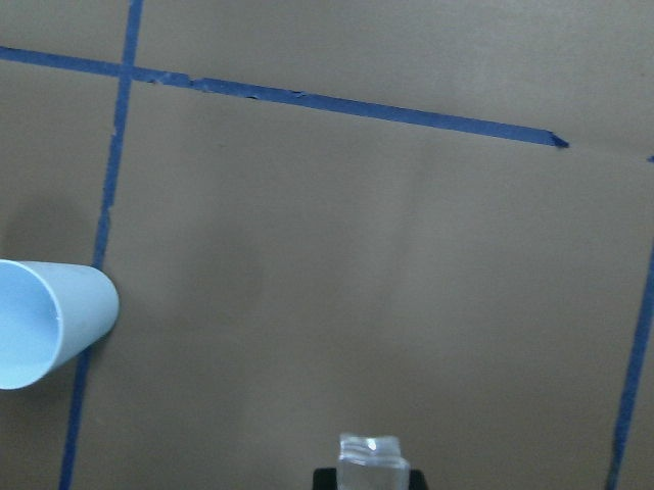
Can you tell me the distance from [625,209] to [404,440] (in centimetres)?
22.3

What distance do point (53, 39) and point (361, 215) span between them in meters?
0.269

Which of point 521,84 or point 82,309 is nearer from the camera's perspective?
point 82,309

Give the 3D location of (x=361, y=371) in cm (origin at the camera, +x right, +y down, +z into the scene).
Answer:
(2.4, 9.3, 34.3)

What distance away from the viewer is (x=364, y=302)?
0.341 meters

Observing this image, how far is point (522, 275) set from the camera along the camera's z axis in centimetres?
33.0

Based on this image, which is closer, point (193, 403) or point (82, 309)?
point (82, 309)

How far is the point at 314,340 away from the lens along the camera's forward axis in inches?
13.61

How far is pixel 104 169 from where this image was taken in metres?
0.356

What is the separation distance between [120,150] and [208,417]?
21.1 cm

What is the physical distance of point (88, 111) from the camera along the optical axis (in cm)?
35.6

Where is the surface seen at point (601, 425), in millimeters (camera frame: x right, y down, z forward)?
(190, 127, 328)

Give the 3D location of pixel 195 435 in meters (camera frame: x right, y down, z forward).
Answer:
(-0.100, 0.145, 0.357)

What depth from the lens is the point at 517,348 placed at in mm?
332

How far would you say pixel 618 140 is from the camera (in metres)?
0.320

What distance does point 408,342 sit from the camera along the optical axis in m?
0.339

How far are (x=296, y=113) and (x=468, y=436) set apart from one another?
26.2cm

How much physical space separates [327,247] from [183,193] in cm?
11.5

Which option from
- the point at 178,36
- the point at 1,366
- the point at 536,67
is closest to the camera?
the point at 1,366

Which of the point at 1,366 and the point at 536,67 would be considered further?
the point at 536,67

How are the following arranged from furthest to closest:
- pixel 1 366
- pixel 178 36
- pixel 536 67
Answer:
1. pixel 178 36
2. pixel 536 67
3. pixel 1 366

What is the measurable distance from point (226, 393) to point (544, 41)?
33.8 centimetres

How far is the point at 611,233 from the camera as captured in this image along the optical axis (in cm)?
32.3
